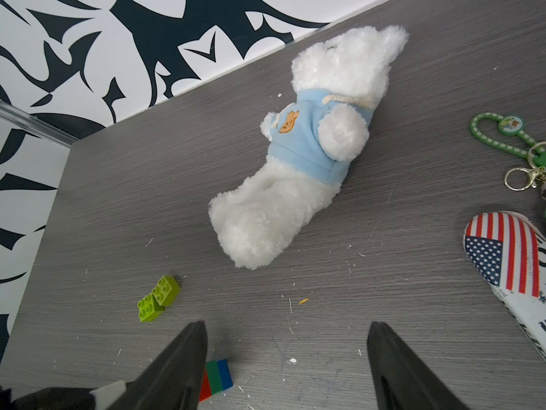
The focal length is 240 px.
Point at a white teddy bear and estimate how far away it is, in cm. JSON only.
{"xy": [279, 212], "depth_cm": 23.8}
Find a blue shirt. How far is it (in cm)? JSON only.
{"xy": [295, 147], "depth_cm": 27.9}
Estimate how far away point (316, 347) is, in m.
0.287
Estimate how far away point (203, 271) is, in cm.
39.7
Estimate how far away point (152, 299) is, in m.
0.387
